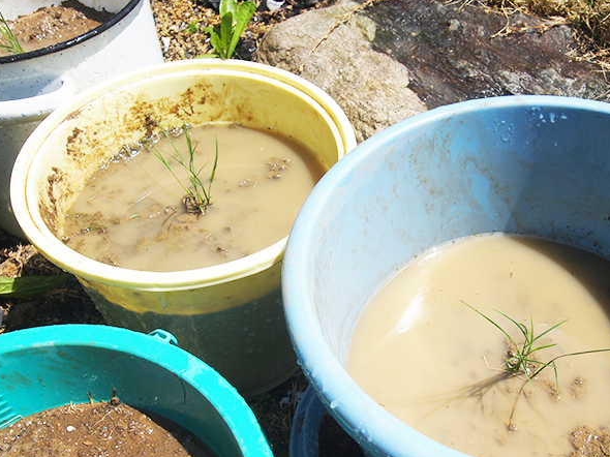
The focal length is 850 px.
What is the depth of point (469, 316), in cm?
64.9
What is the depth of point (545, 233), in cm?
69.0
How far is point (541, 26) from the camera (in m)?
0.900
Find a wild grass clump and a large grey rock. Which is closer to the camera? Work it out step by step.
Wild grass clump: pixel (190, 170), depth ≈ 72.9 cm
Large grey rock: pixel (425, 54), depth ≈ 87.7 cm
Compare the depths: 72.9 < 87.7
Closer: wild grass clump
